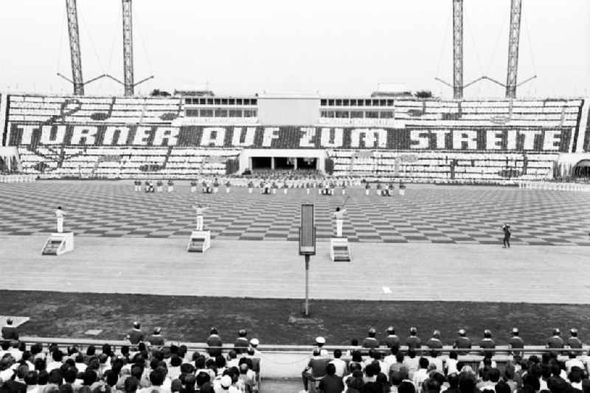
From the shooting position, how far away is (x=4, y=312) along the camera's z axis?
13961 mm

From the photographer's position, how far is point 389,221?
105ft

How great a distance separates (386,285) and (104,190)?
44169 mm

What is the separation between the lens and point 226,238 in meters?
25.9

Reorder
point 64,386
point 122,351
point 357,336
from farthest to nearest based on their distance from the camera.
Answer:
point 357,336 > point 122,351 > point 64,386

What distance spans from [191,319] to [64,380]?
219 inches

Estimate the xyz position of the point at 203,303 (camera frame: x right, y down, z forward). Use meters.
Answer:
(-2.64, 3.11, 14.92)

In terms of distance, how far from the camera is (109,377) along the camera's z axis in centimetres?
791

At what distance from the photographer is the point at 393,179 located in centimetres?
7456

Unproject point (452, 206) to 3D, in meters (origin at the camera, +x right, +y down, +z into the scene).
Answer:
(12.69, 0.80, 41.50)

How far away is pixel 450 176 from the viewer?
77.2 metres

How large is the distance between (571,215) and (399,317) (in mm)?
28082

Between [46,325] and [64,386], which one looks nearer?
[64,386]

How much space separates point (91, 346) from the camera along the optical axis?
9.66 meters

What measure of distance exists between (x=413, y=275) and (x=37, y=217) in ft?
81.6

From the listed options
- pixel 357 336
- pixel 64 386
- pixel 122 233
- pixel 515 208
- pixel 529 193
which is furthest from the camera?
pixel 529 193

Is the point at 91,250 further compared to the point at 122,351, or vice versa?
the point at 91,250

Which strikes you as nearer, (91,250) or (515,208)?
(91,250)

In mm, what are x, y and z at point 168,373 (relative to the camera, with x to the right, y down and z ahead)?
(-2115, 2953, 8609)

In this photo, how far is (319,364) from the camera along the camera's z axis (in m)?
8.90

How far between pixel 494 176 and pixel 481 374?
73.2 m

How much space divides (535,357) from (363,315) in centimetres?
558
